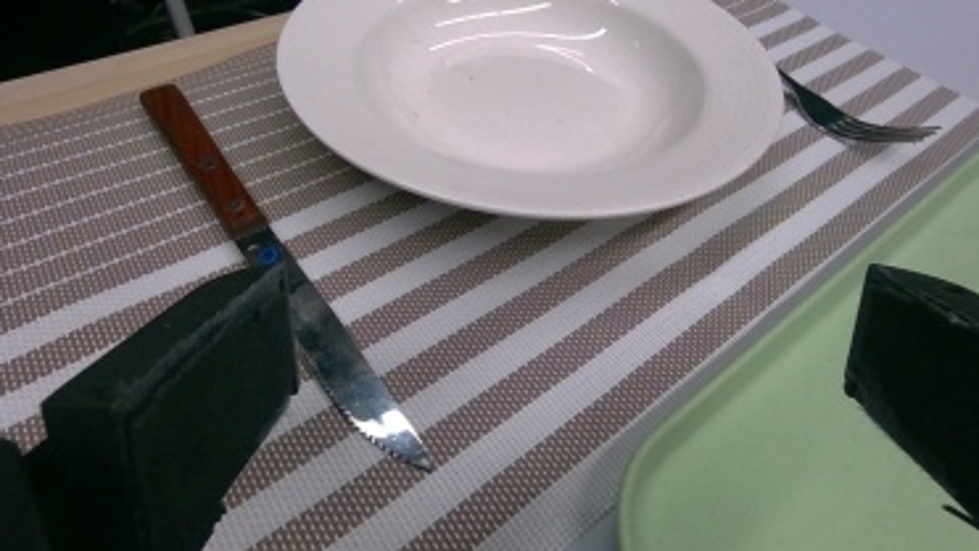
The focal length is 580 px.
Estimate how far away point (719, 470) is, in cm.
16.2
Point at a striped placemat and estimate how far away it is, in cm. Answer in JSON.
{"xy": [542, 328], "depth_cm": 19.1}
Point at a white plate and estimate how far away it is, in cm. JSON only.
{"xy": [521, 77], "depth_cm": 27.5}
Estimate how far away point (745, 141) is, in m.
0.214
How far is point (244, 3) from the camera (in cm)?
142.2
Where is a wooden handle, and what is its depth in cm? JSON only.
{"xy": [164, 101], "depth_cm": 23.8}
